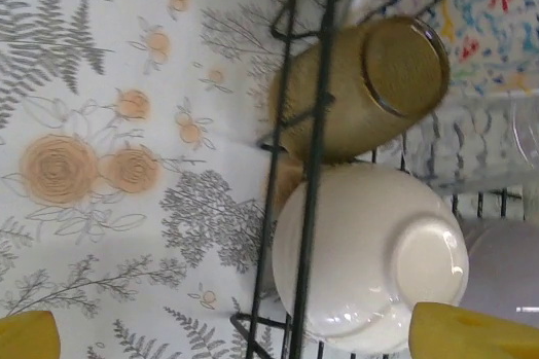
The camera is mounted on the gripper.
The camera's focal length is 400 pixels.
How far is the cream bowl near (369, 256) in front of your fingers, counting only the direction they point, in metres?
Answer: 0.089 m.
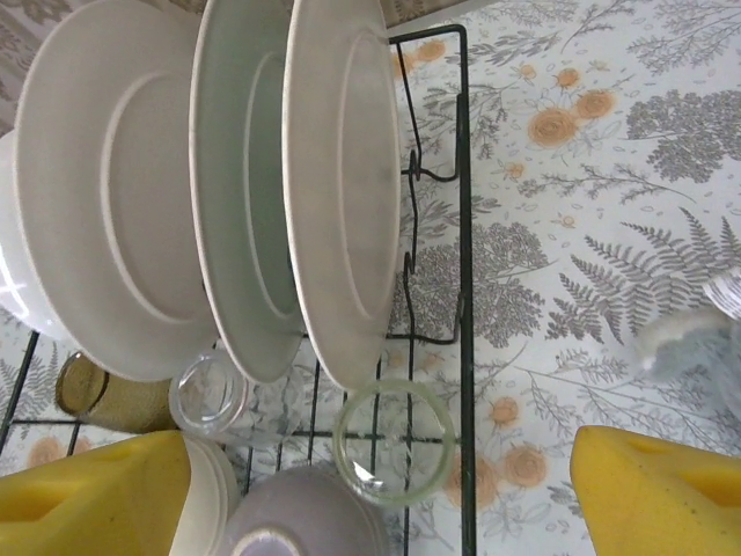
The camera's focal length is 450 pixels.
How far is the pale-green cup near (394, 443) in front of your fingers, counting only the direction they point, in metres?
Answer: 0.192 m.
